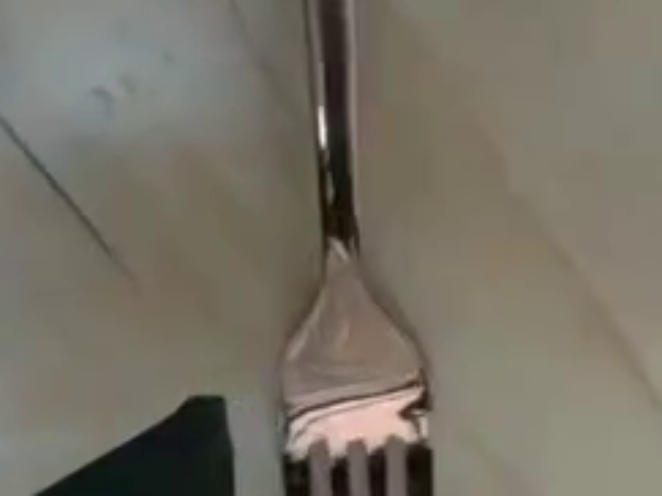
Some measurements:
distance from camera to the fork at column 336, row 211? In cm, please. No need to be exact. Maybe 12cm.
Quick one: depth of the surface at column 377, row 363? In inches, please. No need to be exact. The camera is 5in from the surface at column 377, row 363.
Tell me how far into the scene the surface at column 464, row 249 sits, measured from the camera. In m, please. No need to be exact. Maybe 0.13m.
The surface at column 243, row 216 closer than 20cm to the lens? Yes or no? Yes
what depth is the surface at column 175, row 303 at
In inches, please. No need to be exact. About 5in from the camera.
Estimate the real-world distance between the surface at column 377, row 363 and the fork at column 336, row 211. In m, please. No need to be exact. My estimate is 0.02m.
